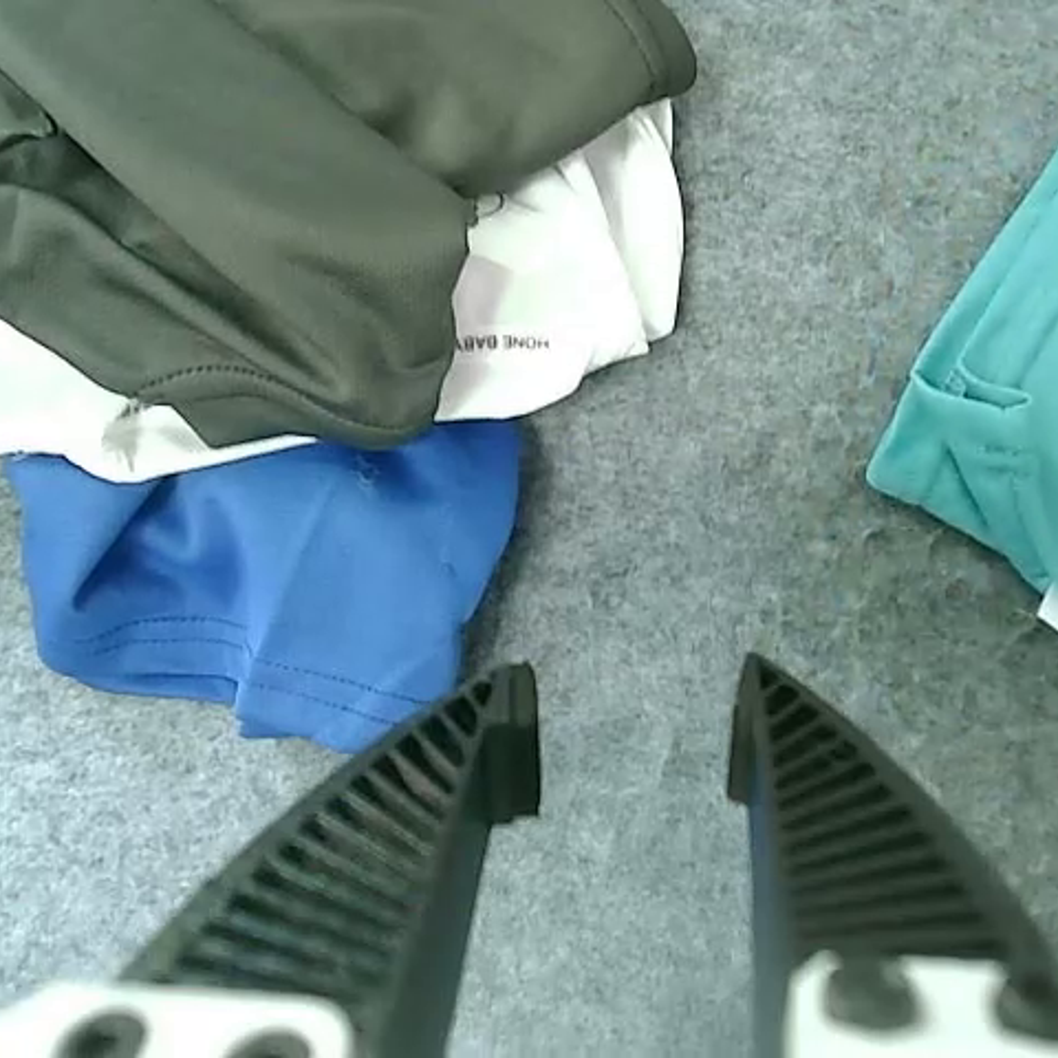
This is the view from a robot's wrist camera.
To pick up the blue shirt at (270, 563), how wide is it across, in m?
Approximately 0.071 m
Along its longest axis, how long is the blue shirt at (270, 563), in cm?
Approximately 12.1 cm
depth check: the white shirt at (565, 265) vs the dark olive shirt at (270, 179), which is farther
The white shirt
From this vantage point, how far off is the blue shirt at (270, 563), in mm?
Approximately 253 mm
